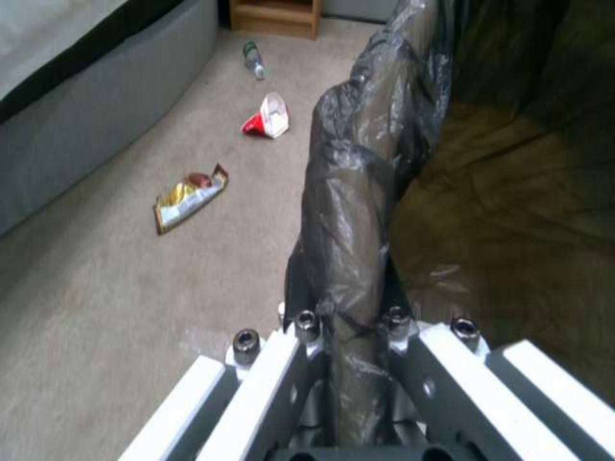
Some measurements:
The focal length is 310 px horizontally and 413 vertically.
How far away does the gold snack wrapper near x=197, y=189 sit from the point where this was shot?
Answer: 703 mm
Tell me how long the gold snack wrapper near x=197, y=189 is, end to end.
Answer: 179 mm
